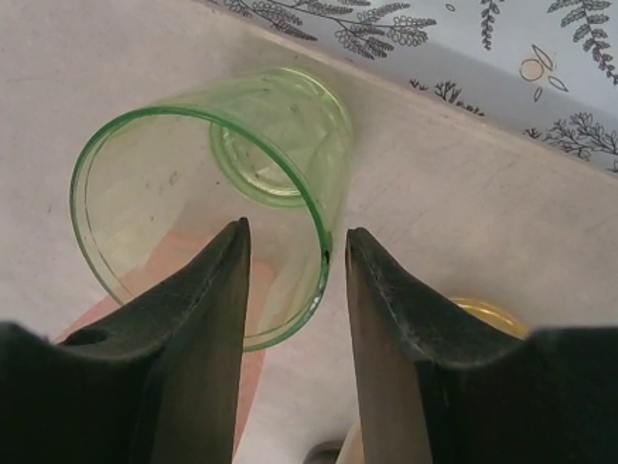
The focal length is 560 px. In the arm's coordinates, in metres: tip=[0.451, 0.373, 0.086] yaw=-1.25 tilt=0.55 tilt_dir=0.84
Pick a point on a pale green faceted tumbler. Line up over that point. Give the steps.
Pale green faceted tumbler: pixel (234, 149)
Spot straight below the gripper: (348, 156)
Gap right in the image ≈ -0.044 m
Gap up in the image ≈ -0.001 m
Image right, in the arm's axes = (cos(yaw), sin(yaw)) = (cos(-1.25), sin(-1.25)) = (0.315, -0.949)
Image up, in the arm's axes = (-sin(yaw), cos(yaw)) = (0.949, 0.315)
Move = gap right * image right + gap up * image up = -0.044 * (0.315, -0.949) + (-0.001) * (0.949, 0.315) = (-0.015, 0.041) m
Goal = tip + move = (0.451, 0.373) + (-0.015, 0.041) = (0.436, 0.414) m
Length of the move = sqrt((-0.015)^2 + 0.041^2) = 0.044 m
Already lined up (within 0.02 m)? 0.044 >= 0.02, so no
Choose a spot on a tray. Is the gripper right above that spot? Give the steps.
Tray: pixel (57, 40)
Spot straight below the gripper: (348, 156)
Gap right in the image ≈ -0.123 m
Gap up in the image ≈ 0.035 m
Image right, in the arm's axes = (cos(yaw), sin(yaw)) = (cos(-1.25), sin(-1.25)) = (0.315, -0.949)
Image up, in the arm's axes = (-sin(yaw), cos(yaw)) = (0.949, 0.315)
Move = gap right * image right + gap up * image up = -0.123 * (0.315, -0.949) + 0.035 * (0.949, 0.315) = (-0.006, 0.128) m
Goal = tip + move = (0.451, 0.373) + (-0.006, 0.128) = (0.445, 0.501) m
Length of the move = sqrt((-0.006)^2 + 0.128^2) = 0.128 m
Lined up (within 0.02 m)? 0.128 >= 0.02, so no
